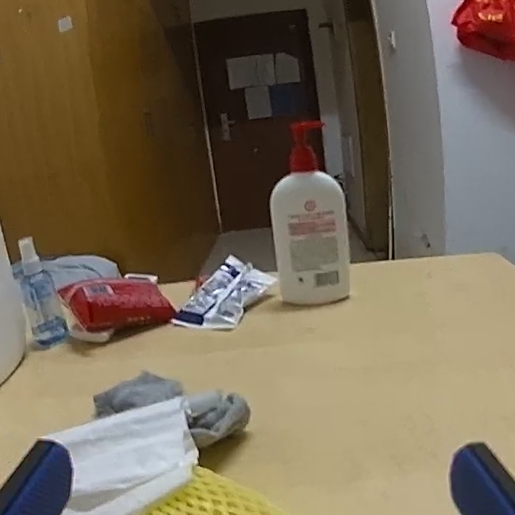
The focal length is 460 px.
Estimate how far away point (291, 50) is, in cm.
361.6
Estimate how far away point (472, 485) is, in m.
0.09
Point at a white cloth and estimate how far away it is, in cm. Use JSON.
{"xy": [137, 456], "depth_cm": 25.5}
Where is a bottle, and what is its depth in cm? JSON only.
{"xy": [310, 225], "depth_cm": 47.0}
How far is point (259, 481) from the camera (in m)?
0.27
